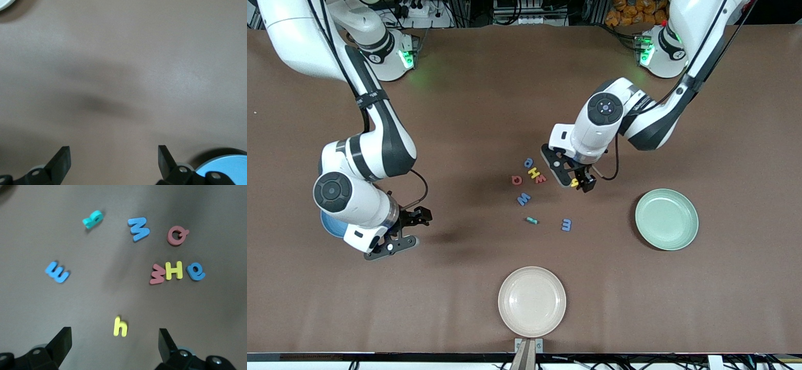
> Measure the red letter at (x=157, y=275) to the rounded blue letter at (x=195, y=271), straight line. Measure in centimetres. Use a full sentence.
The segment joining the red letter at (x=157, y=275) and the rounded blue letter at (x=195, y=271) has a length of 7.3cm.
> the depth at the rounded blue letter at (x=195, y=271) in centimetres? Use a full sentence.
From the viewpoint of this photo, the rounded blue letter at (x=195, y=271) is 27.5cm away.
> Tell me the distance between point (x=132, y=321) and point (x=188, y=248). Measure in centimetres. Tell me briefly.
The Euclidean distance from point (x=132, y=321) to point (x=188, y=248) measures 16.9cm.
